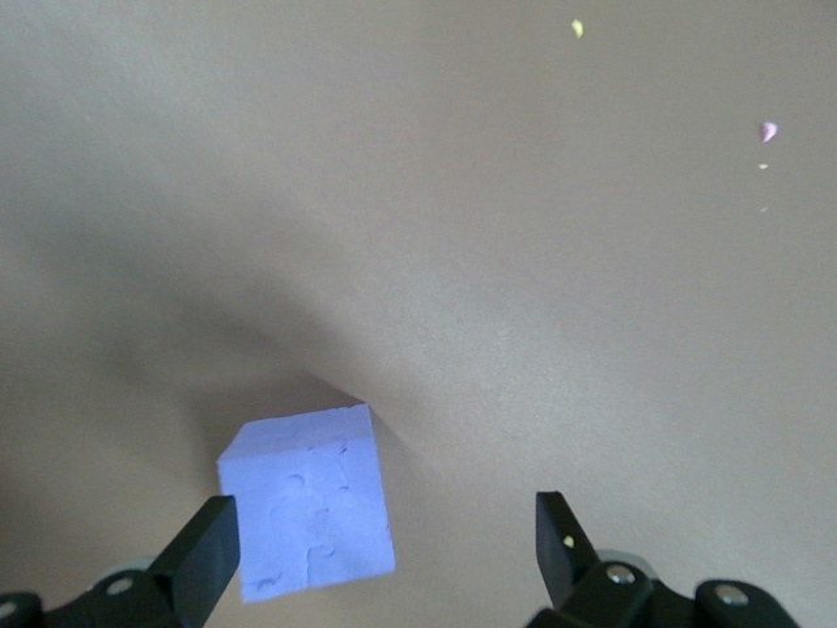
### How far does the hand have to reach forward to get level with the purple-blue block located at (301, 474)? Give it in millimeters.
I'd say 41 mm.

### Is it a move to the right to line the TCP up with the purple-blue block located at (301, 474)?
No

